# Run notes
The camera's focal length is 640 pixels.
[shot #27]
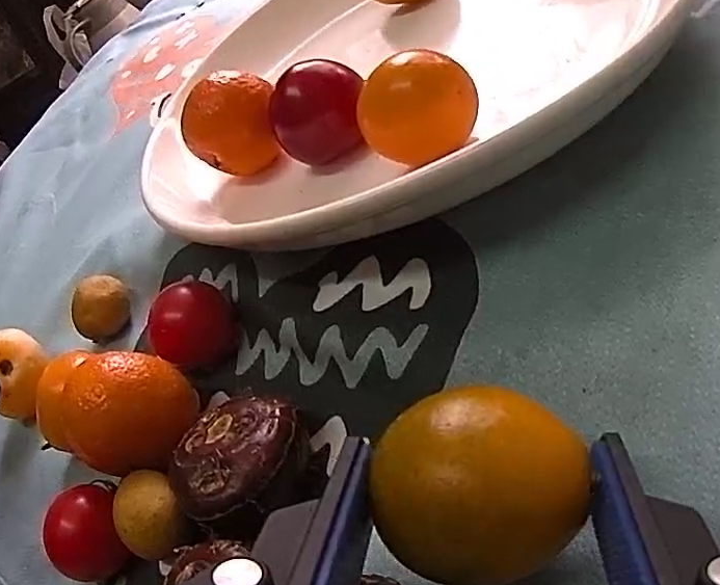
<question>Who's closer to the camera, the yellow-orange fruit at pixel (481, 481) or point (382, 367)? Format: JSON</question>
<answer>{"estimate": "yellow-orange fruit at pixel (481, 481)"}</answer>
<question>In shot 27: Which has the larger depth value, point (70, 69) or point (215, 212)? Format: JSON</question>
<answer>{"estimate": "point (70, 69)"}</answer>
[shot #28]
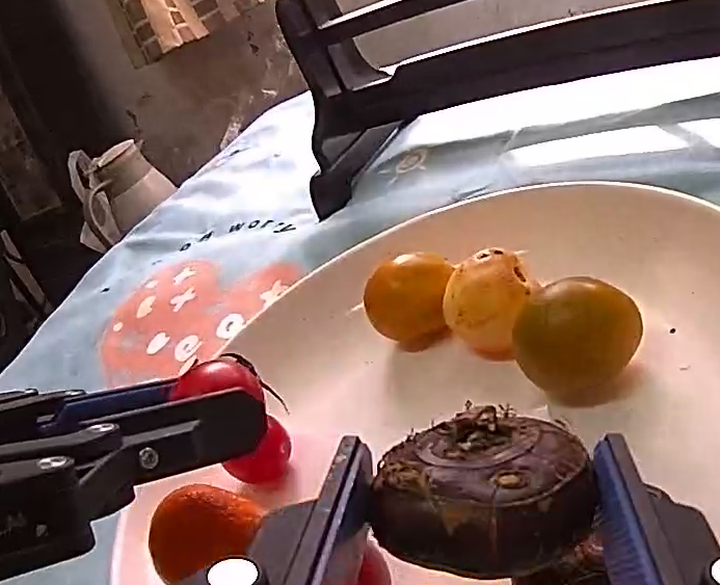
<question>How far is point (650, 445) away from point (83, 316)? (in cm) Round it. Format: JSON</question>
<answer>{"estimate_cm": 42}</answer>
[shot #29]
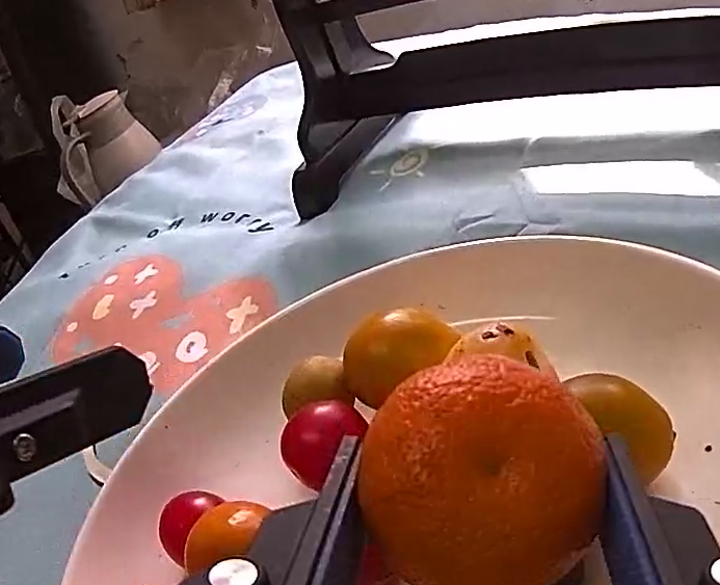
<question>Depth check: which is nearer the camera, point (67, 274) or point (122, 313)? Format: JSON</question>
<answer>{"estimate": "point (122, 313)"}</answer>
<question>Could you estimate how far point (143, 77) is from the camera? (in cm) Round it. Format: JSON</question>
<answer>{"estimate_cm": 145}</answer>
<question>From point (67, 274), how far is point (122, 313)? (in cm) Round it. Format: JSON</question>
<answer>{"estimate_cm": 11}</answer>
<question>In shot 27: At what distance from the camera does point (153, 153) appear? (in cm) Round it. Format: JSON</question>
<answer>{"estimate_cm": 28}</answer>
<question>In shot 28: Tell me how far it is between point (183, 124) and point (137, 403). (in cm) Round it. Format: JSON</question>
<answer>{"estimate_cm": 141}</answer>
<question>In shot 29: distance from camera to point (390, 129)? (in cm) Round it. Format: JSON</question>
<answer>{"estimate_cm": 43}</answer>
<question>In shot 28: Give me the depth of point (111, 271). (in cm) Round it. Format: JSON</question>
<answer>{"estimate_cm": 52}</answer>
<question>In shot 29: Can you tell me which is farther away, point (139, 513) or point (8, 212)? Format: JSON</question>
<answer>{"estimate": "point (8, 212)"}</answer>
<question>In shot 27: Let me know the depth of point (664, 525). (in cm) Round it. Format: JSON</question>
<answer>{"estimate_cm": 8}</answer>
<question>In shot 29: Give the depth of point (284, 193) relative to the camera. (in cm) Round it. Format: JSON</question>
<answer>{"estimate_cm": 42}</answer>
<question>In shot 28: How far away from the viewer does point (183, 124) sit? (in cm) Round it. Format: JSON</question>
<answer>{"estimate_cm": 148}</answer>
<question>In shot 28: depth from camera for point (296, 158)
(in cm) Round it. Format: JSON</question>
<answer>{"estimate_cm": 55}</answer>
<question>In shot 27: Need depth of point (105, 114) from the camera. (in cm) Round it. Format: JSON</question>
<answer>{"estimate_cm": 43}</answer>
